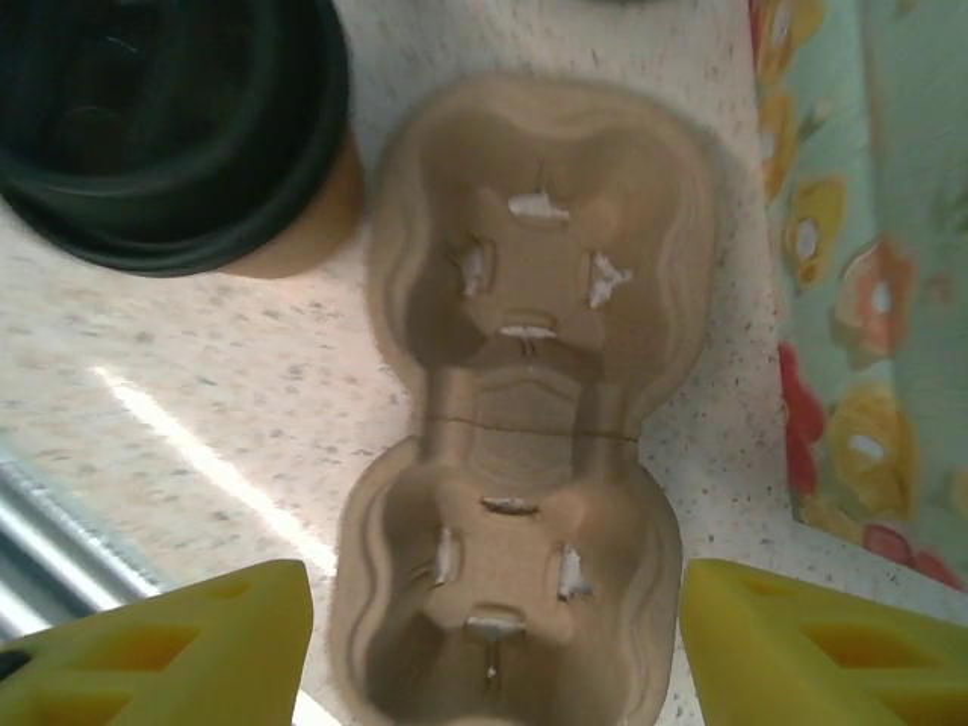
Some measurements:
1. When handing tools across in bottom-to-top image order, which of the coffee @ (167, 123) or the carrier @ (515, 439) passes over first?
The carrier.
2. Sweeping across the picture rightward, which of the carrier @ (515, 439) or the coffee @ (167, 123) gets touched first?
The coffee.
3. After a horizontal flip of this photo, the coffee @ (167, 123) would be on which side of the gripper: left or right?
Right.
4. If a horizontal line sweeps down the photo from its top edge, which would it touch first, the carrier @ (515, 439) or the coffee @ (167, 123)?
The coffee.
